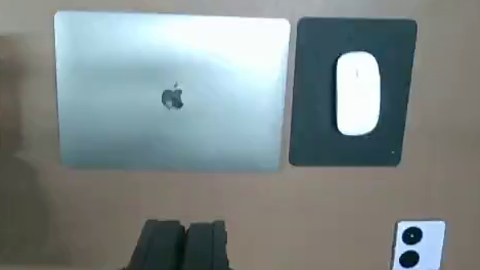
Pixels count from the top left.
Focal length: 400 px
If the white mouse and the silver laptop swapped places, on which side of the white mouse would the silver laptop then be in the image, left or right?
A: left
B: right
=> B
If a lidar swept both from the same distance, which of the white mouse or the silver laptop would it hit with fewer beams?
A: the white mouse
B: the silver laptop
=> A
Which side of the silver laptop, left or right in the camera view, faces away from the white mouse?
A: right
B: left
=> B
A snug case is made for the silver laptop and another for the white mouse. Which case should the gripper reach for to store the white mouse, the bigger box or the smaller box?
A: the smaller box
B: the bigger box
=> A
